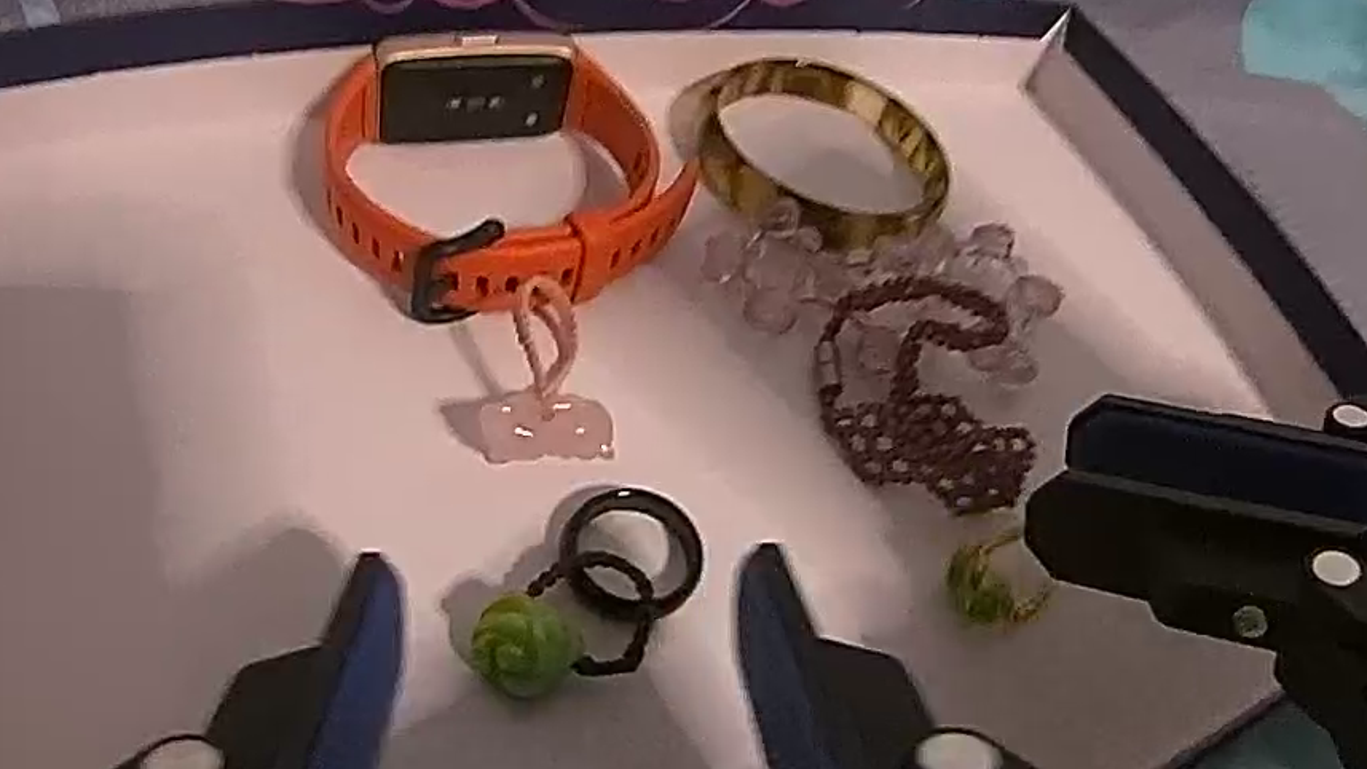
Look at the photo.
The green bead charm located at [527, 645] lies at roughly 12.9 centimetres from the camera.
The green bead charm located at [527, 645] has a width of 1.4 centimetres.
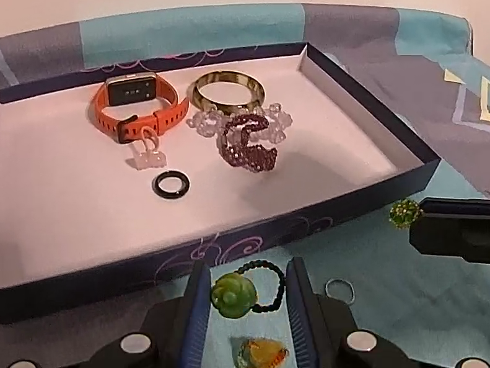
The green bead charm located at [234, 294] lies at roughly 12.0 centimetres from the camera.
